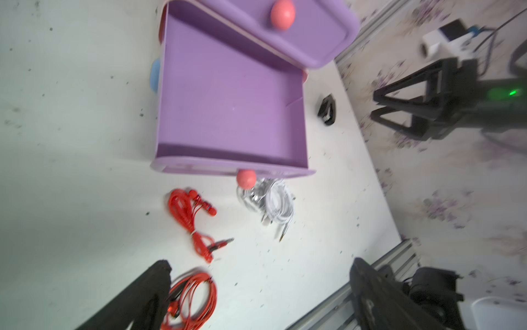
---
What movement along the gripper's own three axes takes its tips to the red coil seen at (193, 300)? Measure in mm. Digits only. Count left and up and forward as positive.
(80, -151, 67)

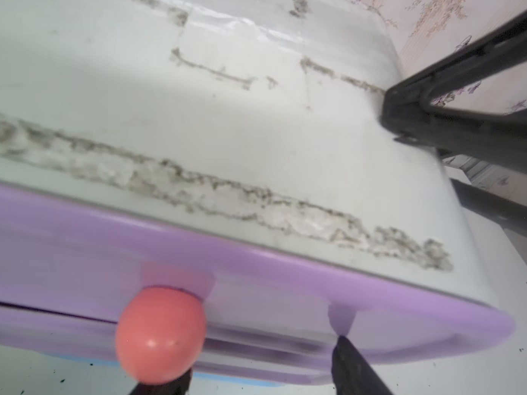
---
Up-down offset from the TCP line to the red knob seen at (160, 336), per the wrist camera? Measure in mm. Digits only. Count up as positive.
33

